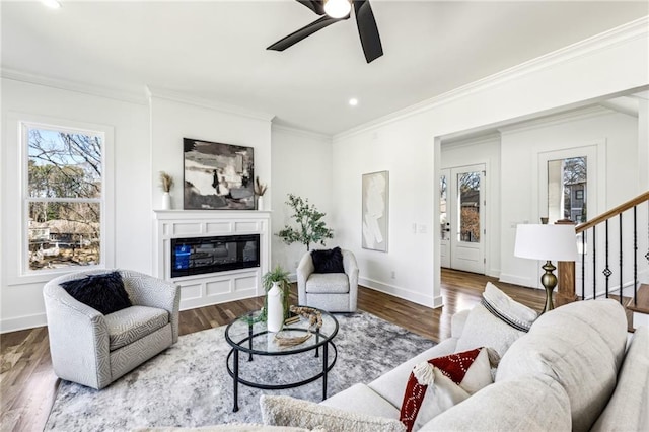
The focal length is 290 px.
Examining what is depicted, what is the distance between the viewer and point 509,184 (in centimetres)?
518

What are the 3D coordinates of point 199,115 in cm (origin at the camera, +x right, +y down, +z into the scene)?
(-175, -141, 400)

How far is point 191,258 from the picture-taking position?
3902mm

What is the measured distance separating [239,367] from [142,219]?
261cm

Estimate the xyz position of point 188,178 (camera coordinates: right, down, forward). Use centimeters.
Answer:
(-187, -51, 392)

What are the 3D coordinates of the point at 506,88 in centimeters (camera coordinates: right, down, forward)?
(199, -139, 313)

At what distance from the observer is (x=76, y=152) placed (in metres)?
3.56

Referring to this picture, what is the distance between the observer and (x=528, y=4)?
6.88 feet

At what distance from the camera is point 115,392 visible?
2072 mm

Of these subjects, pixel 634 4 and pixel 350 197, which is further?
pixel 350 197

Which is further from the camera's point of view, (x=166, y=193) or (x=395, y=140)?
(x=395, y=140)

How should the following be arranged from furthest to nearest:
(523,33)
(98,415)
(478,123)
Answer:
1. (478,123)
2. (523,33)
3. (98,415)

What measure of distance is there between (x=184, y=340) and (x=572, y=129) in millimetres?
6083

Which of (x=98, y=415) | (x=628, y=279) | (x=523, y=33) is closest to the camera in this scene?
(x=98, y=415)

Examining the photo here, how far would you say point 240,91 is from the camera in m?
3.68

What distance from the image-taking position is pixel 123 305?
2.58m

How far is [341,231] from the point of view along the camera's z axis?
5590 millimetres

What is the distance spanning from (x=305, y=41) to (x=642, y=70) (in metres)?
2.77

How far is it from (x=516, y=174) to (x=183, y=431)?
19.5 feet

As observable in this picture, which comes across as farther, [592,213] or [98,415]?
[592,213]

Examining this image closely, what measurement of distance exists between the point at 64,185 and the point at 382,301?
14.4ft

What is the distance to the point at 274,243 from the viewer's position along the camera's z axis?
16.8 ft

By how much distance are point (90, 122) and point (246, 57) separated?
230cm
